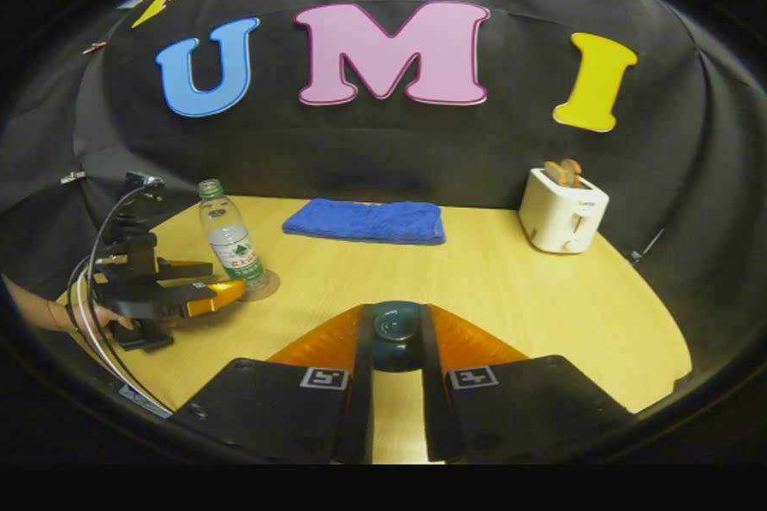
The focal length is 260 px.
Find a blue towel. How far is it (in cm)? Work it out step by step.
Location: (395, 222)
Edges: (290, 218), (442, 224)
Apparent span = √((442 - 290)² + (224 - 218)²) = 152 px
True span ≈ 36.3 cm
Distance = focal length × true span / apparent span = 260 × 36.3 / 152 = 62.1 cm
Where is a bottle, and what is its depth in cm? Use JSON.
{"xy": [219, 214], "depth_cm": 28.1}
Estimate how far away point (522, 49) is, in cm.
33.3
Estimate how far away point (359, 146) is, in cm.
57.1
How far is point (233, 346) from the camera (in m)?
0.266
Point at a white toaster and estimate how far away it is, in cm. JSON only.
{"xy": [561, 210], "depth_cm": 42.0}
